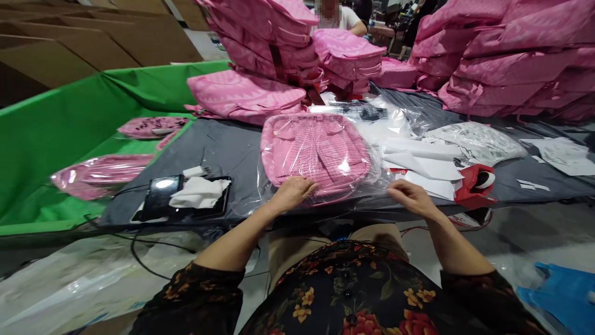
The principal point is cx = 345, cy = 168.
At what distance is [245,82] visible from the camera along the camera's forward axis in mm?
697

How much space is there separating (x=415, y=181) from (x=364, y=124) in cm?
47.8

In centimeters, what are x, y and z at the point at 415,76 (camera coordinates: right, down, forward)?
(51.3, -90.4, 107.6)

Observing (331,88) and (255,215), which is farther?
(331,88)

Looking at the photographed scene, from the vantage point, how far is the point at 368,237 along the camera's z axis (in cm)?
49.6

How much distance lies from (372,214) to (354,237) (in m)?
0.124

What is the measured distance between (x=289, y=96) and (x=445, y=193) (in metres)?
0.879

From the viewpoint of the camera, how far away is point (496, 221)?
4.389 feet

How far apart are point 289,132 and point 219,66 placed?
1422 millimetres

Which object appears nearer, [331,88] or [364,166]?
[364,166]

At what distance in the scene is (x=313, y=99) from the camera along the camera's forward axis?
2.719ft

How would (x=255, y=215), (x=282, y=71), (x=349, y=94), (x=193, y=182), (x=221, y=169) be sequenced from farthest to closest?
(x=349, y=94) → (x=282, y=71) → (x=221, y=169) → (x=193, y=182) → (x=255, y=215)

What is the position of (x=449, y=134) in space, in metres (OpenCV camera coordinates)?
(0.510, -0.224, 0.719)

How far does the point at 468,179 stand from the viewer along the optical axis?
0.537 m

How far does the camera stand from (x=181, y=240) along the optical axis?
55.6 centimetres

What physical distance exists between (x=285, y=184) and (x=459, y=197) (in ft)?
1.942

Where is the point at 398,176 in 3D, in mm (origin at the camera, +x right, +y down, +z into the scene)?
(204, 43, 572)

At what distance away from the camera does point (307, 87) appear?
2.661 feet

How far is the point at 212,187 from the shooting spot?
0.438 m

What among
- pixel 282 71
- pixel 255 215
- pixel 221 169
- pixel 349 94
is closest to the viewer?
pixel 255 215

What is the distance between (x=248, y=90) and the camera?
67.7 centimetres

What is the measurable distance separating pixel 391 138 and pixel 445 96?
704 mm
